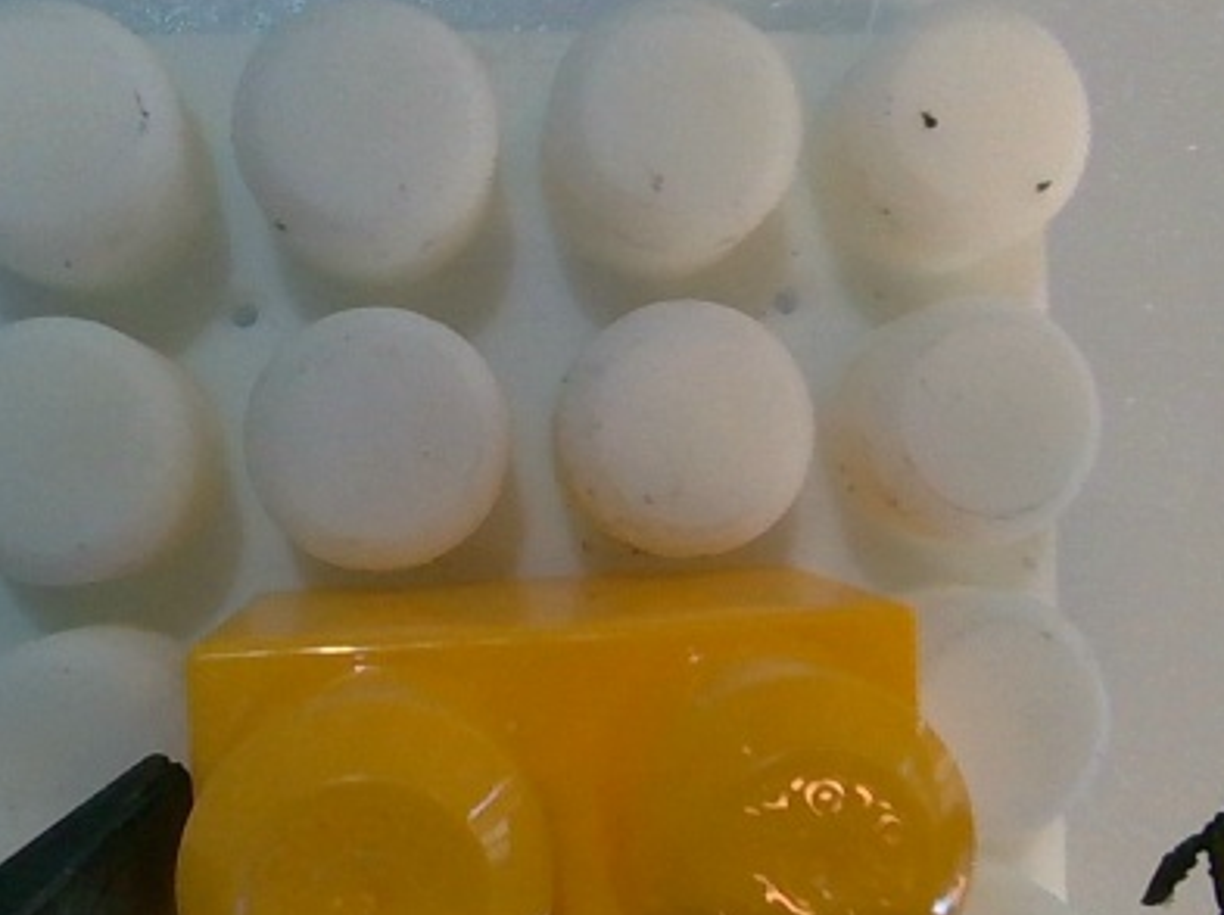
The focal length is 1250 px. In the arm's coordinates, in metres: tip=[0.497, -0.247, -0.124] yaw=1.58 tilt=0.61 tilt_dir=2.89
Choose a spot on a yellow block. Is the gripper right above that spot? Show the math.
Yellow block: at (471, 788)
Spot straight below the gripper: (698, 809)
Offset right in the image ≈ -0.020 m
Offset up in the image ≈ 0.003 m
Image right, in the arm's axes = (cos(yaw), sin(yaw)) = (cos(1.58), sin(1.58)) = (-0.009, 1.000)
Image up, in the arm's axes = (-sin(yaw), cos(yaw)) = (-1.000, -0.009)
Move = offset right × image right + offset up × image up = -0.020 × (-0.009, 1.000) + 0.003 × (-1.000, -0.009) = (-0.003, -0.020) m
Target = tip + move = (0.497, -0.247) + (-0.003, -0.020) = (0.494, -0.267) m
Distance to move = √((-0.003)² + (-0.020)²) = 0.02022 m
Lined up (within 0.02 m)? 0.02022 ≥ 0.02, so no
